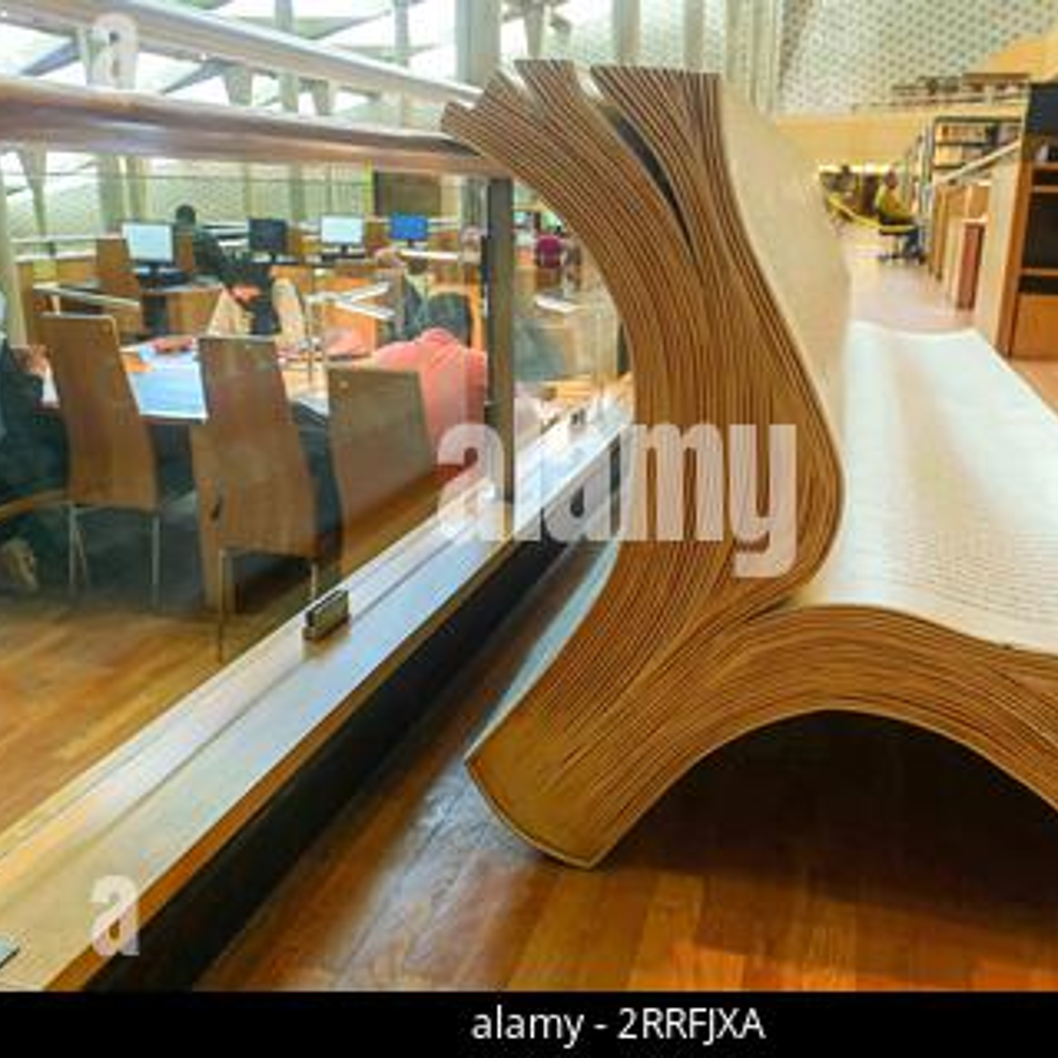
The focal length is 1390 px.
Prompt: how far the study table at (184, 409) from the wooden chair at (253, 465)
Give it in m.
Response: 0.41 meters.

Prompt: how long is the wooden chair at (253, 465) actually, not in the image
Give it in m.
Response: 0.97 meters.

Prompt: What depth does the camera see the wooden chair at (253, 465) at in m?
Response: 4.30 meters.

